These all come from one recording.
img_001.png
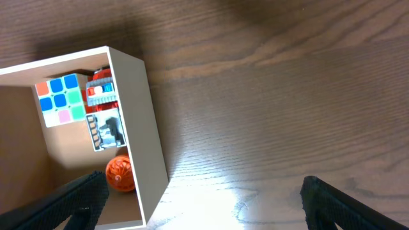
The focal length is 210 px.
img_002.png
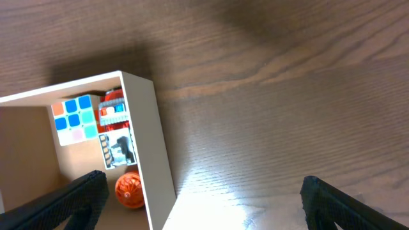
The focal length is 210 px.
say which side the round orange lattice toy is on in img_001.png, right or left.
Left.

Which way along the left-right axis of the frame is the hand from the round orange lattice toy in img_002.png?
Right.

